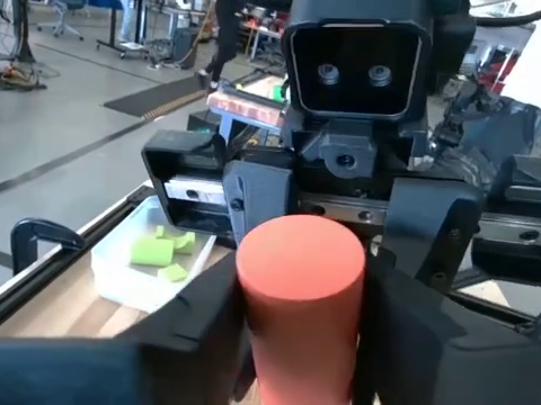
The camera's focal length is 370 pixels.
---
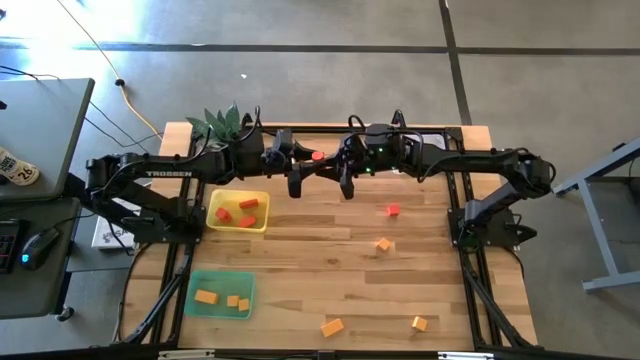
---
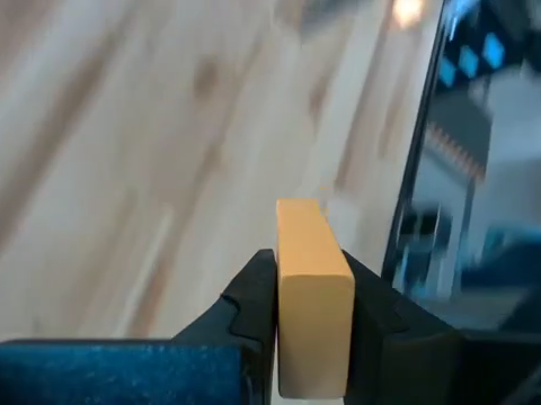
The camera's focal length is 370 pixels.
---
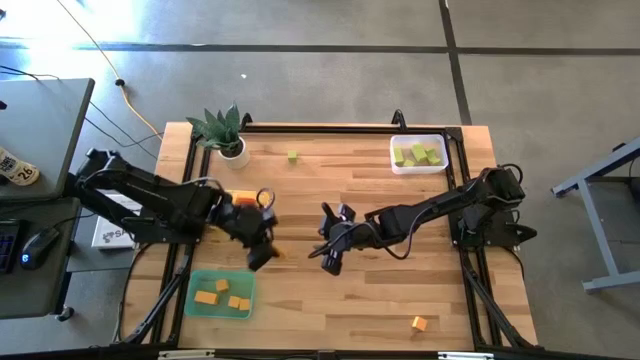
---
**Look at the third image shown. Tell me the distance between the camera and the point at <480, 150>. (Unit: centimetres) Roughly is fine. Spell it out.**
two hundred twenty centimetres

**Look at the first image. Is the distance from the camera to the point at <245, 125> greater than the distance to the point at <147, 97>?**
no

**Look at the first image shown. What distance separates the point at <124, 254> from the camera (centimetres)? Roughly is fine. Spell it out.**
fifty-three centimetres

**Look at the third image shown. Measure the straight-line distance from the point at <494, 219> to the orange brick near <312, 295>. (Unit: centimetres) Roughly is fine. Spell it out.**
two hundred fifty-three centimetres

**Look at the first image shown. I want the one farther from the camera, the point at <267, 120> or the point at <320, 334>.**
the point at <267, 120>

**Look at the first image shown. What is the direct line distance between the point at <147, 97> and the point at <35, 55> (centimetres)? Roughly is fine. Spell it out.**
one hundred fifty-seven centimetres

